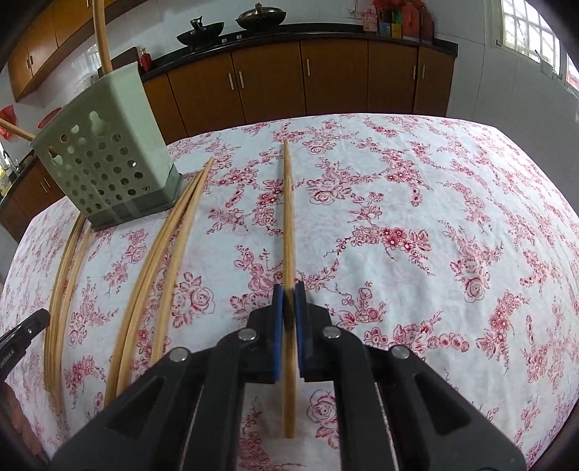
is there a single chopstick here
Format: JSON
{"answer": true}

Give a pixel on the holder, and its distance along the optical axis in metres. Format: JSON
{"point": [105, 156], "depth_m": 0.132}

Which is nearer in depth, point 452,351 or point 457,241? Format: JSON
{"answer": "point 452,351"}

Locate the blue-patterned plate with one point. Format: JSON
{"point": null}

